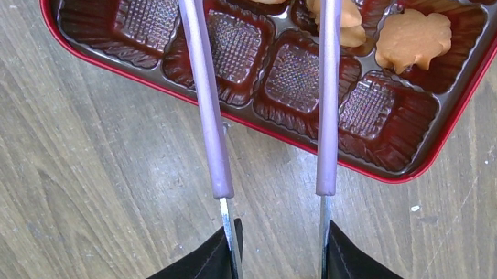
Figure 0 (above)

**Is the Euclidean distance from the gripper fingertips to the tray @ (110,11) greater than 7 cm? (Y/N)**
Y

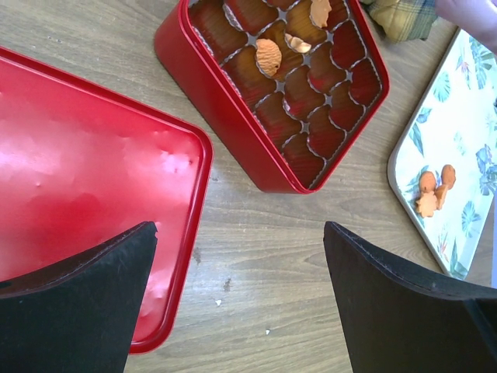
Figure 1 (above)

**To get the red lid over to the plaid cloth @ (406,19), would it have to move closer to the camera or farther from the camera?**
farther

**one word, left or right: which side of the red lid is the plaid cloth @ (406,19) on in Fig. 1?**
right

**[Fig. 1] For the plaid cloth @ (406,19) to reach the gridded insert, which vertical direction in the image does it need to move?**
down

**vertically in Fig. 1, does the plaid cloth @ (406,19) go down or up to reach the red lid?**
down

